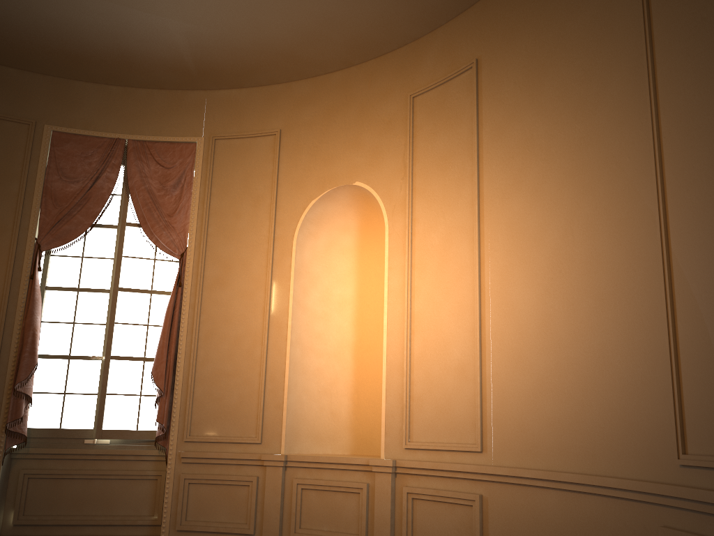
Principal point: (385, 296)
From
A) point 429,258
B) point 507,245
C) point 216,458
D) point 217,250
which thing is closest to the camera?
point 507,245

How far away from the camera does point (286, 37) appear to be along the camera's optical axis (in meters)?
5.14

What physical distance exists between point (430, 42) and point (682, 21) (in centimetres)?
258

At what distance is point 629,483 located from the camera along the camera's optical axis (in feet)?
9.40

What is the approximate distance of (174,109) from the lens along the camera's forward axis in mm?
5923

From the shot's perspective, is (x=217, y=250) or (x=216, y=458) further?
(x=217, y=250)

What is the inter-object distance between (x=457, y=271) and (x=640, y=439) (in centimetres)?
186

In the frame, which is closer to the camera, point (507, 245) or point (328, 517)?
point (507, 245)

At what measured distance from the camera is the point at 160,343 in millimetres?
5359

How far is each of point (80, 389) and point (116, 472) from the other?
80 centimetres

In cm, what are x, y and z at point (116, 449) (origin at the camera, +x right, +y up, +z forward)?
(-235, -133, 539)

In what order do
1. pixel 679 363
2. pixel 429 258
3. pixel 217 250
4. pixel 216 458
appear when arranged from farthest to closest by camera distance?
pixel 217 250 → pixel 216 458 → pixel 429 258 → pixel 679 363

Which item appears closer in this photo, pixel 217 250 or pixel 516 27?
pixel 516 27

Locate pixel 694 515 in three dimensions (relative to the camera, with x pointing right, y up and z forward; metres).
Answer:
(1.25, -0.89, 2.51)

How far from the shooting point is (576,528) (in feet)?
10.7

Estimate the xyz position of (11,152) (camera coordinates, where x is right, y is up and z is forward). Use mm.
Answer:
(-3339, 1285, 5520)

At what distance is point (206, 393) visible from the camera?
5313 millimetres

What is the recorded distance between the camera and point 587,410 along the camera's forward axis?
10.7 ft

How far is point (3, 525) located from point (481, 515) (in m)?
4.07

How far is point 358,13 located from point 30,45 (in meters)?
2.89

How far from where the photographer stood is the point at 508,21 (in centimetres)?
434

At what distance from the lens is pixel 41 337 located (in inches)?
218

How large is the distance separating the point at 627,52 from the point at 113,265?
4653 millimetres
